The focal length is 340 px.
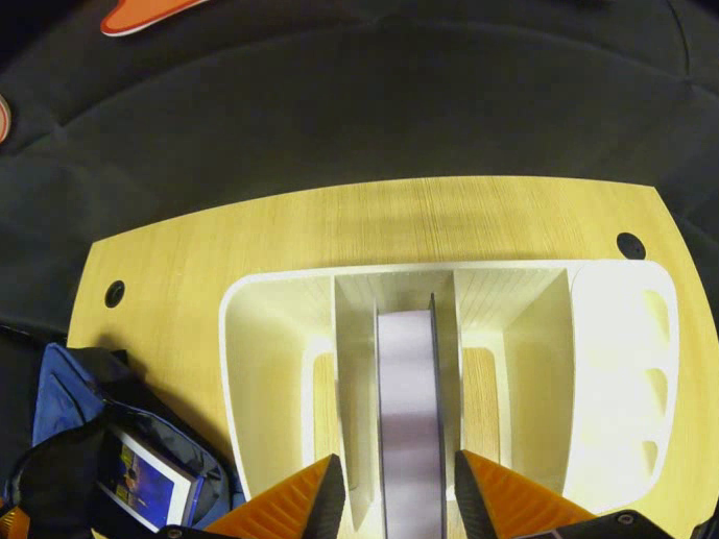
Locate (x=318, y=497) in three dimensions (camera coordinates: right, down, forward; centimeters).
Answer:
(-1.8, 9.5, 9.7)

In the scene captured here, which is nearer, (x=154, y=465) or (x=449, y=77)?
(x=449, y=77)

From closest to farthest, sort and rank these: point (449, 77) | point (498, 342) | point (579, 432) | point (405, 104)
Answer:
point (579, 432)
point (449, 77)
point (405, 104)
point (498, 342)

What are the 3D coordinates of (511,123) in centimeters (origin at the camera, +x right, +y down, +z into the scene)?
(15.5, -18.4, 30.1)

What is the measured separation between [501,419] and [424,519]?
25.0cm

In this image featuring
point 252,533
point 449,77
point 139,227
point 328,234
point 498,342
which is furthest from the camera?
point 139,227

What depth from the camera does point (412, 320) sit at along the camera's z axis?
0.503ft

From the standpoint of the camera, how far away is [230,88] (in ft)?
0.790

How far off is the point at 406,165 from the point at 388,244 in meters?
0.120

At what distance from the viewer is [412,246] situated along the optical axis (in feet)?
1.359

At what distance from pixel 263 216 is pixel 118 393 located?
1.137 feet

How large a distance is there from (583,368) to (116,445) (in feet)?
1.758

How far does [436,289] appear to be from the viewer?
0.235 metres

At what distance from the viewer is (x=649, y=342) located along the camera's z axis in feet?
0.569

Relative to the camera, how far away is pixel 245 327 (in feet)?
0.836

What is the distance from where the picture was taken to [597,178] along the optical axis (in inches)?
15.97

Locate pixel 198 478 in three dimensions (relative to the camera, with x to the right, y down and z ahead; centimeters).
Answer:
(-20.3, 27.1, 29.3)

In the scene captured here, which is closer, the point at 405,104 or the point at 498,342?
the point at 405,104

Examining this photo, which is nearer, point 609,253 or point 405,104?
point 405,104

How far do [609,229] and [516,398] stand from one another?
31.4 cm

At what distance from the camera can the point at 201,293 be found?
441mm

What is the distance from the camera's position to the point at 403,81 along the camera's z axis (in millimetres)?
251

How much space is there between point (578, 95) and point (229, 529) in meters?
0.419
